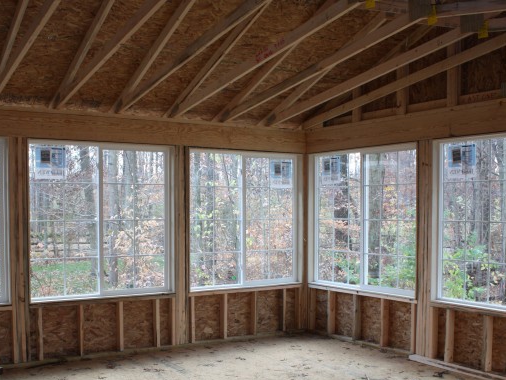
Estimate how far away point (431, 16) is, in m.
4.297
